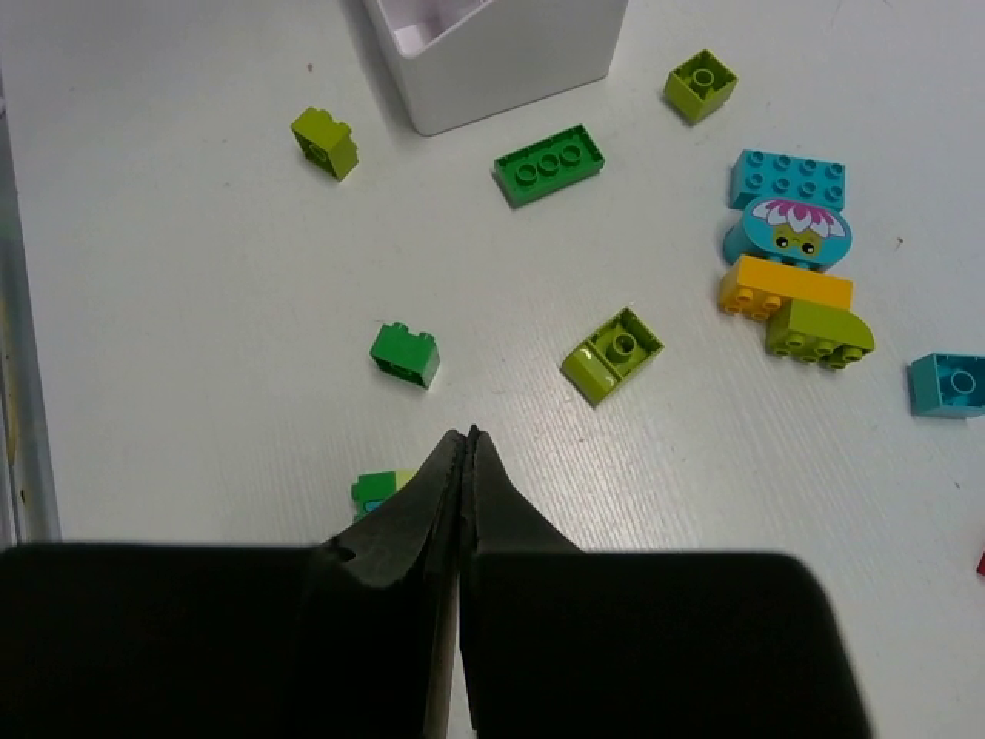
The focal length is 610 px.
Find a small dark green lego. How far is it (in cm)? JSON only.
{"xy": [405, 354], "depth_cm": 32.7}
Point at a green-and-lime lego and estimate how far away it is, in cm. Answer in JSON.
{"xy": [624, 345], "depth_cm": 34.7}
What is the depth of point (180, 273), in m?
0.38
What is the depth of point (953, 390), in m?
0.33
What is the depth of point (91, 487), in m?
0.34
